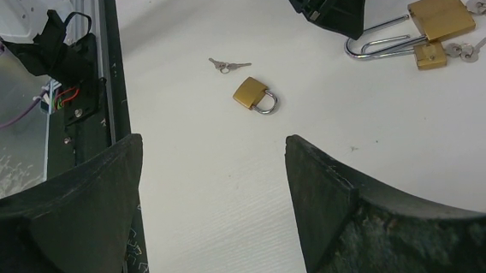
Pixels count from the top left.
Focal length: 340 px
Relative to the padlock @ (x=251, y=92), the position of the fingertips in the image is lower.
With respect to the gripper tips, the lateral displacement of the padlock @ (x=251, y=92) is 4.5 cm right.
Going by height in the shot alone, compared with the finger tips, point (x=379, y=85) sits higher.
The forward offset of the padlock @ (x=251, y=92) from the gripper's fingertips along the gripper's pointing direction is 20.0 cm.
